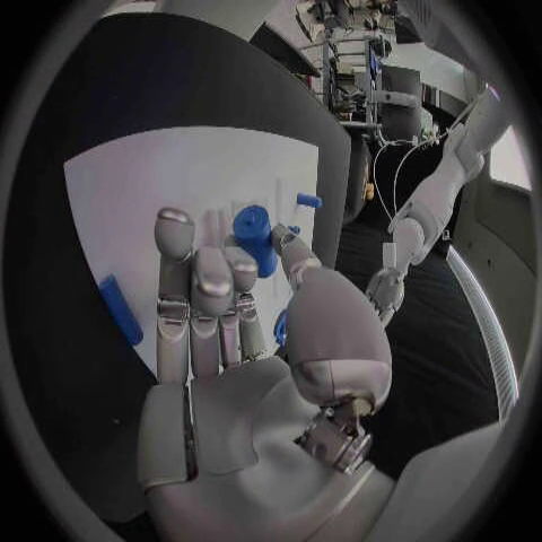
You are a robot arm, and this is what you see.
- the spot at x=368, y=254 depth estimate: 65.6 inches
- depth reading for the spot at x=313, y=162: 11.1 inches
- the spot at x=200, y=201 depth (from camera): 5.1 inches
